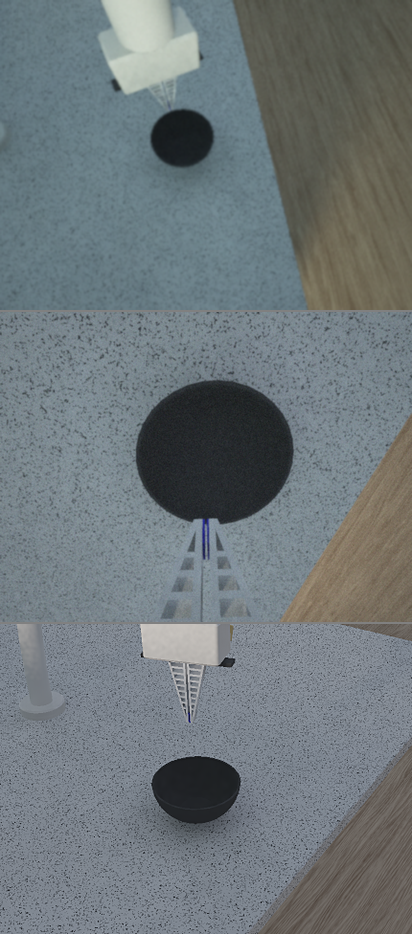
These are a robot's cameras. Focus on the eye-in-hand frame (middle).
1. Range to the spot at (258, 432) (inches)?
9.6
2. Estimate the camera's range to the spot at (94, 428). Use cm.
25.2
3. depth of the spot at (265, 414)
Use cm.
21.9
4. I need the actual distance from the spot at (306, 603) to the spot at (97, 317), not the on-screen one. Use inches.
86.7
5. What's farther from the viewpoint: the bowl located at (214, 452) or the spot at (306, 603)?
spot at (306, 603)
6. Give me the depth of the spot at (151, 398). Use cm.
24.0
